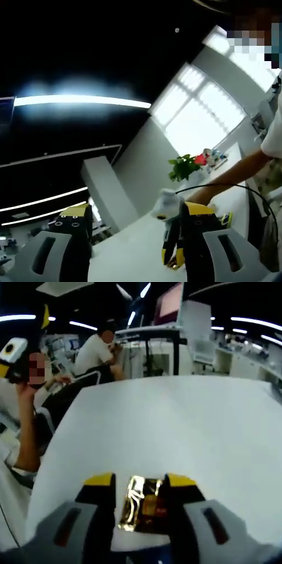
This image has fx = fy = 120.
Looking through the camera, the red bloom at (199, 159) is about 1.7 m away.
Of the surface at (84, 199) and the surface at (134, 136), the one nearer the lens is the surface at (134, 136).
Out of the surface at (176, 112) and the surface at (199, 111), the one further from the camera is the surface at (176, 112).
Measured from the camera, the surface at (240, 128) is 1.8 m away.
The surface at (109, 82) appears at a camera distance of 2.1 m.
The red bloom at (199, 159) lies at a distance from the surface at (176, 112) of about 1.4 m.
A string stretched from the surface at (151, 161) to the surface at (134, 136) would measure 0.9 m.
